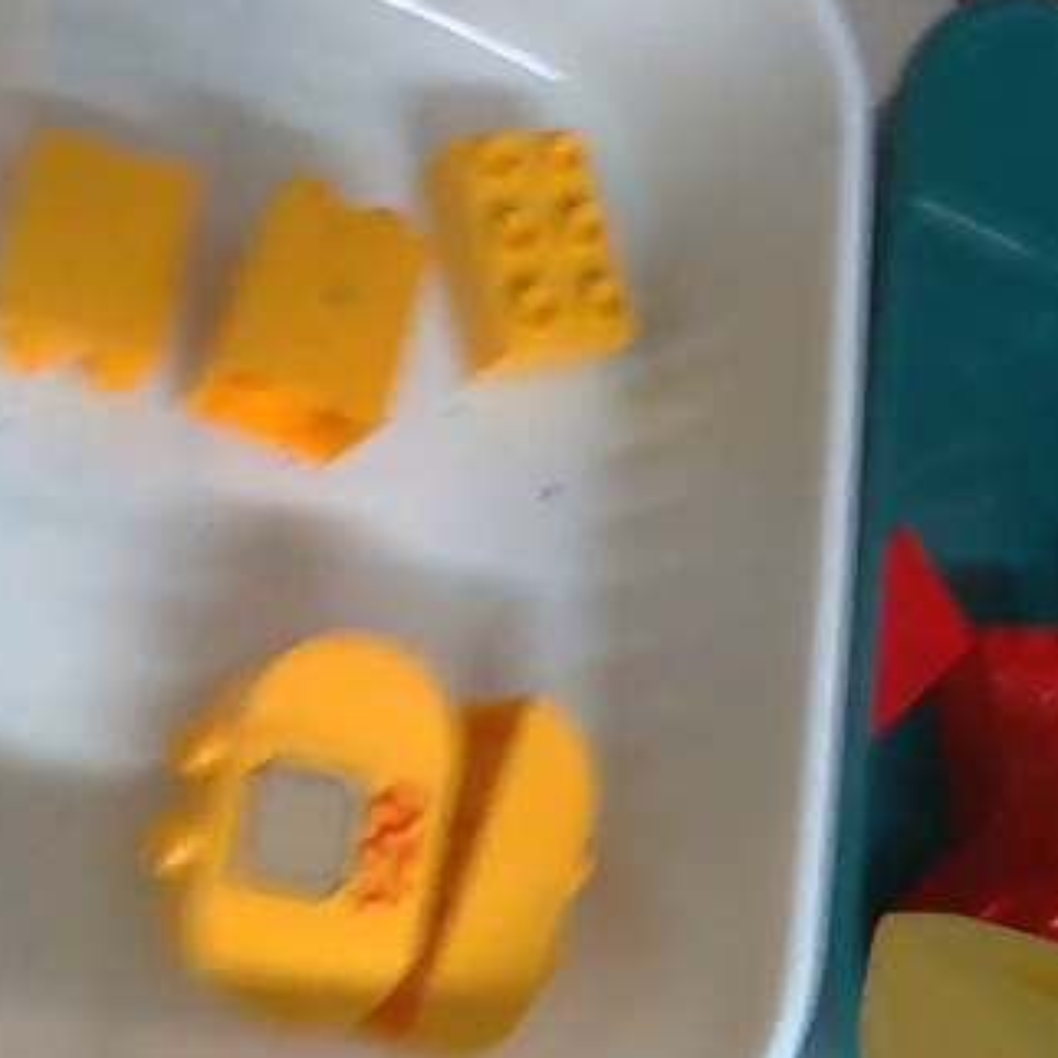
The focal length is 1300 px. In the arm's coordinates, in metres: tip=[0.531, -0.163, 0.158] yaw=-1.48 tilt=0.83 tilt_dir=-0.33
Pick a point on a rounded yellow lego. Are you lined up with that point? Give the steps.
Rounded yellow lego: at (366, 836)
Spot straight below the gripper: (58, 916)
Error right in the image ≈ 0.043 m
Error up in the image ≈ 0.013 m
Image right, in the arm's axes = (cos(yaw), sin(yaw)) = (cos(-1.48), sin(-1.48)) = (0.091, -0.996)
Image up, in the arm's axes = (-sin(yaw), cos(yaw)) = (0.996, 0.091)
Move = error right * image right + error up * image up = 0.043 * (0.091, -0.996) + 0.013 * (0.996, 0.091) = (0.017, -0.042) m
Goal = tip + move = (0.531, -0.163) + (0.017, -0.042) = (0.548, -0.205) m
Length of the move = sqrt(0.017^2 + (-0.042)^2) = 0.045 m
Lined up (within 0.02 m)? 0.045 >= 0.02, so no
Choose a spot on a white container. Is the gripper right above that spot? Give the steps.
White container: at (809, 136)
Spot straight below the gripper: (58, 916)
Error right in the image ≈ 0.122 m
Error up in the image ≈ 0.145 m
Image right, in the arm's axes = (cos(yaw), sin(yaw)) = (cos(-1.48), sin(-1.48)) = (0.091, -0.996)
Image up, in the arm's axes = (-sin(yaw), cos(yaw)) = (0.996, 0.091)
Move = error right * image right + error up * image up = 0.122 * (0.091, -0.996) + 0.145 * (0.996, 0.091) = (0.156, -0.108) m
Goal = tip + move = (0.531, -0.163) + (0.156, -0.108) = (0.687, -0.271) m
Length of the move = sqrt(0.156^2 + (-0.108)^2) = 0.190 m
Lined up (within 0.02 m)? 0.190 >= 0.02, so no
